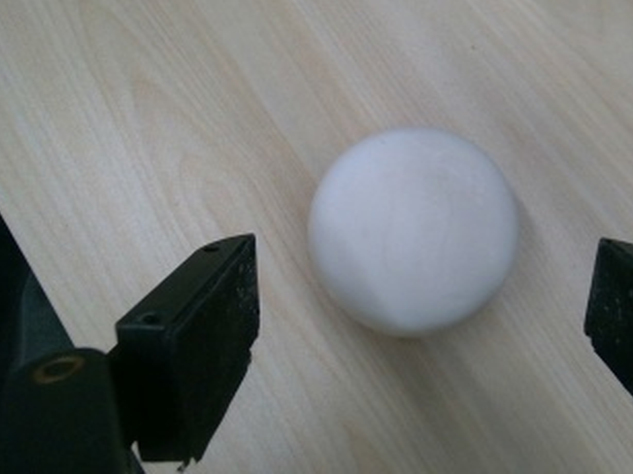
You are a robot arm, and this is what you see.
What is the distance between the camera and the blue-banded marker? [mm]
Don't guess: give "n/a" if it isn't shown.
n/a

